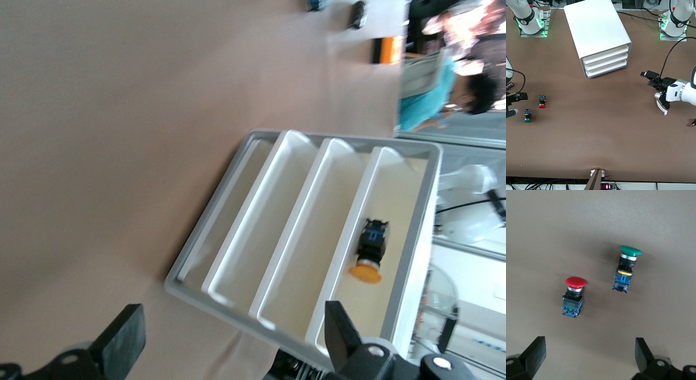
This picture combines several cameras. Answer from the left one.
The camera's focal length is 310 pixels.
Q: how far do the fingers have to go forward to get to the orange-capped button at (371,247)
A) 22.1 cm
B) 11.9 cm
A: A) 22.1 cm
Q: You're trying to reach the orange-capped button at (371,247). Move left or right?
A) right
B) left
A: A) right
